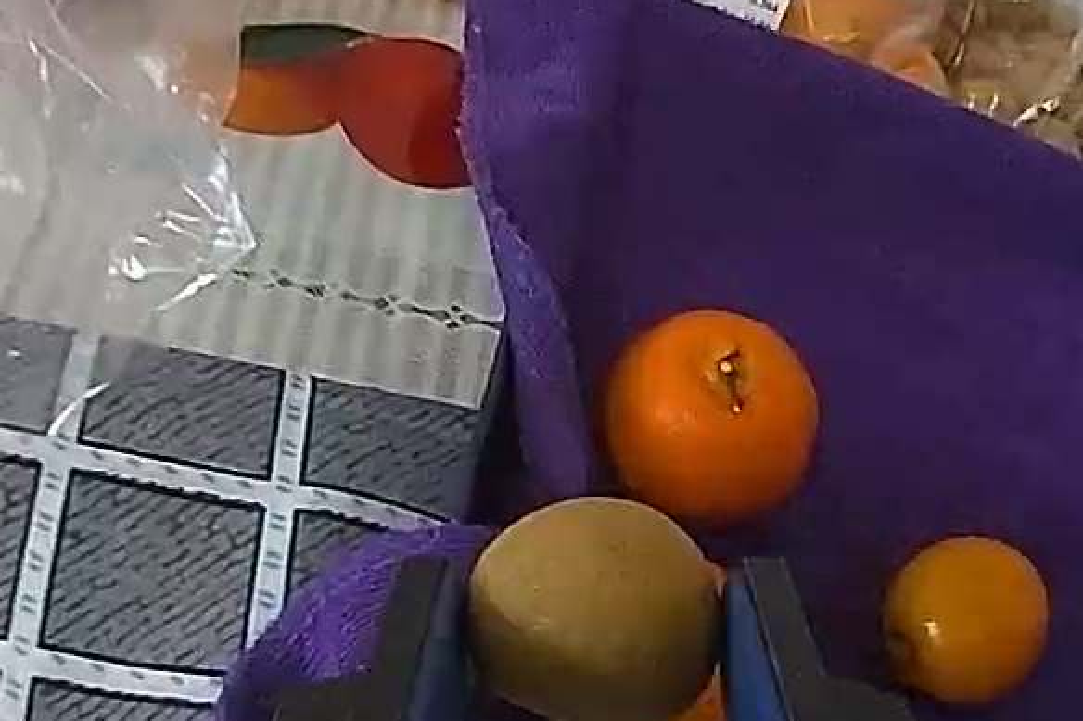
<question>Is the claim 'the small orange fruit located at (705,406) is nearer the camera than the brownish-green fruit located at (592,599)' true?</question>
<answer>no</answer>
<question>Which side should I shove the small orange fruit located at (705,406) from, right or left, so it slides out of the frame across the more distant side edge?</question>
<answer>right</answer>
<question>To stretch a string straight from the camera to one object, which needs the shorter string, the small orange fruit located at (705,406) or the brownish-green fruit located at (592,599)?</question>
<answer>the brownish-green fruit</answer>
